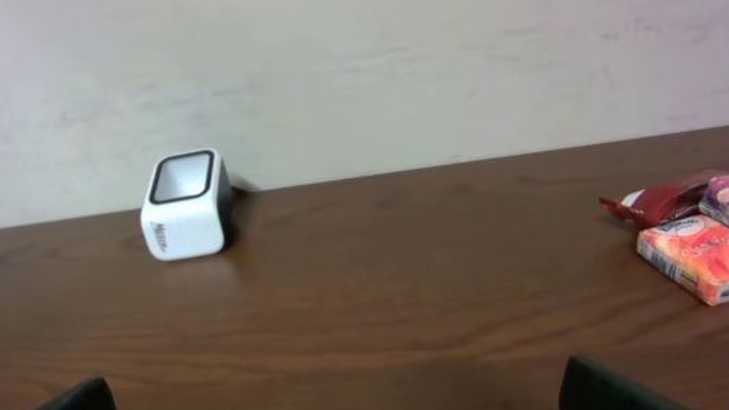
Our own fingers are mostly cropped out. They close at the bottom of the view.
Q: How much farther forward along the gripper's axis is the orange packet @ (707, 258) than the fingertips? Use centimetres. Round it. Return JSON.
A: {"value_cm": 22}
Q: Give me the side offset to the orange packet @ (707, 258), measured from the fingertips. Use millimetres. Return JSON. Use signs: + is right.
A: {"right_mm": 275}
